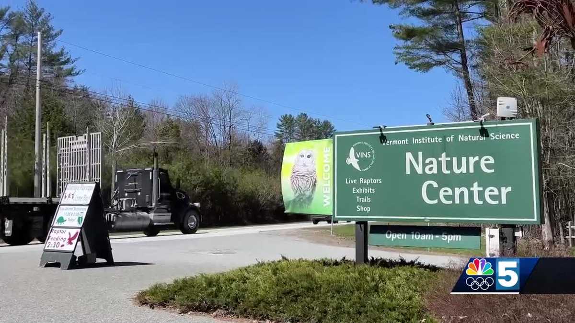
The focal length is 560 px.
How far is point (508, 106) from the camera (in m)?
7.426
